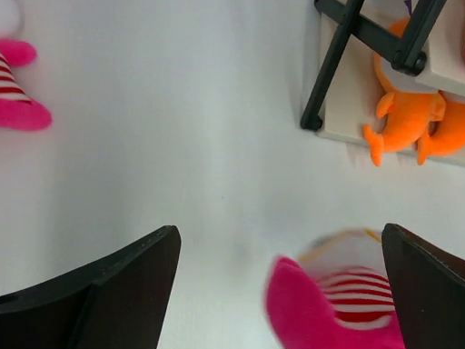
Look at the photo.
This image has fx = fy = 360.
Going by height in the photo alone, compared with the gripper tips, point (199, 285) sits lower.
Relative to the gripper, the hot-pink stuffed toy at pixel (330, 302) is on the right.
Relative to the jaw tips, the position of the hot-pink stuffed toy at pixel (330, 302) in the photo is lower.
